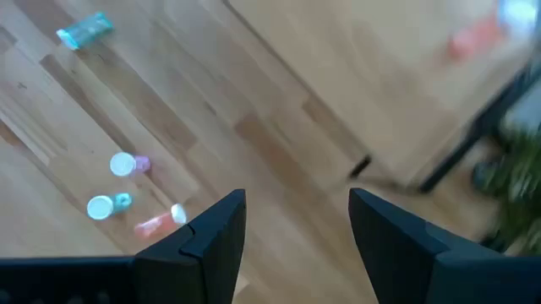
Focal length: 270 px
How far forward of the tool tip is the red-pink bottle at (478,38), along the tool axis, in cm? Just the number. 18.5
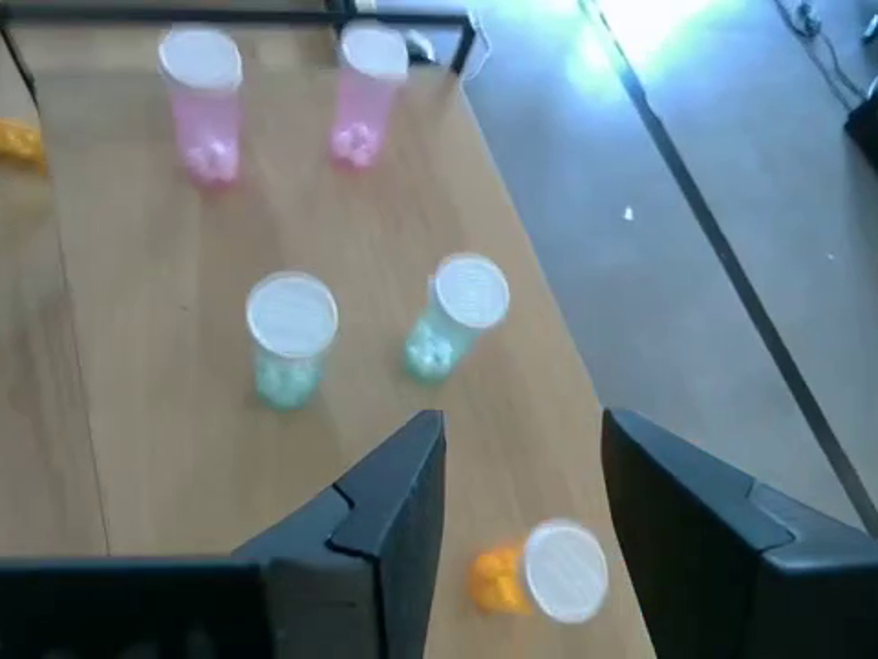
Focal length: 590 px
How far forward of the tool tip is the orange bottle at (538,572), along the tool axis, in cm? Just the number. 3.8
